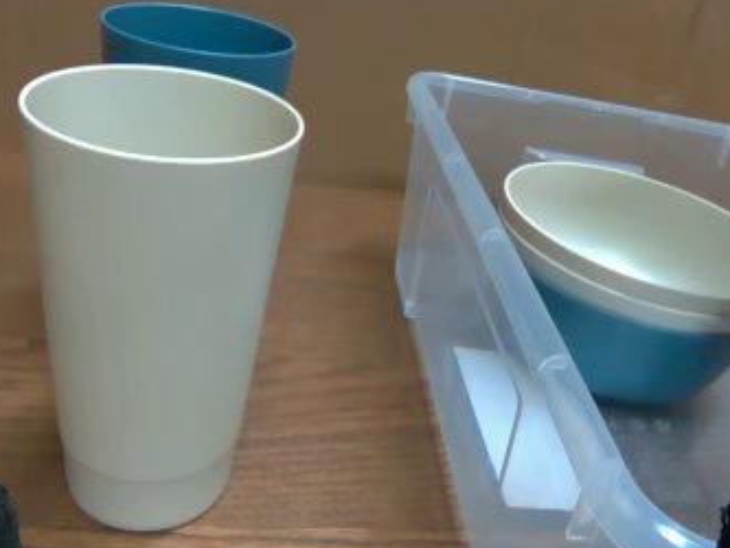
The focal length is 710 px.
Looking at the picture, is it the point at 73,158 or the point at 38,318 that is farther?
the point at 38,318

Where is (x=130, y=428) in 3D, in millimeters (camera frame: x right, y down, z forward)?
(-83, 55, 253)

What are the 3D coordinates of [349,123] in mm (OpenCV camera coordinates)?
(-13, -126, 598)

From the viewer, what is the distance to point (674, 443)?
1.285 ft

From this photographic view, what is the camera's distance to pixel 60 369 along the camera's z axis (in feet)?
0.82

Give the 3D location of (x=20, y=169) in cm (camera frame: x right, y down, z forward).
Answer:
(-26.0, -7.9, 53.8)

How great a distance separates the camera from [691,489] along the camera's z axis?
36.3 cm

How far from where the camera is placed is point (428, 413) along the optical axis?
383mm

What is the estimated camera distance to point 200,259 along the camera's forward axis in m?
0.22

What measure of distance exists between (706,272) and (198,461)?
1.077ft

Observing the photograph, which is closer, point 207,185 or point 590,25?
point 207,185

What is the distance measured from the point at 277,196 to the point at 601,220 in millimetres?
303

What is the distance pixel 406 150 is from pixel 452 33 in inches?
4.10

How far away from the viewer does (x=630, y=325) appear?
1.164ft

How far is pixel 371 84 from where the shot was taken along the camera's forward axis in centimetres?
58.2

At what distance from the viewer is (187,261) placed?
8.54 inches

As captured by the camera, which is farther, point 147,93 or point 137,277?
point 147,93

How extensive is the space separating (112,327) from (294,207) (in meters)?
0.35

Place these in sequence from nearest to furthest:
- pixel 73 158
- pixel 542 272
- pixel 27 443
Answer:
pixel 73 158
pixel 27 443
pixel 542 272

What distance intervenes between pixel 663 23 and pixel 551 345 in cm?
47.6

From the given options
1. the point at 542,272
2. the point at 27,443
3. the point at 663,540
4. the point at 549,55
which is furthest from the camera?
the point at 549,55

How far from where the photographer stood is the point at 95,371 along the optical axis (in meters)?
0.24

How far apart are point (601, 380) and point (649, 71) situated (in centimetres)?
34.0
